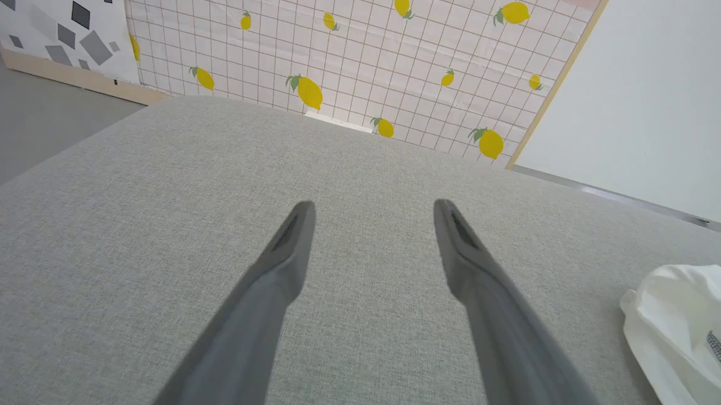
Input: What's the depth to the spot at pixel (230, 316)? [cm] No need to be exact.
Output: Approx. 7 cm
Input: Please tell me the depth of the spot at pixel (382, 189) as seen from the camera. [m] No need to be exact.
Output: Approx. 0.34 m
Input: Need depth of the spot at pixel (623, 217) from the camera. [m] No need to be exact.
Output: Approx. 0.42 m
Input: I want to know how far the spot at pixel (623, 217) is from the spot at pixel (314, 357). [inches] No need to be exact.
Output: Approx. 19 in
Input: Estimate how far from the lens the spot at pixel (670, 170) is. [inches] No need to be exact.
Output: Approx. 43 in
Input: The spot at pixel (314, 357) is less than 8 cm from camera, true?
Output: No
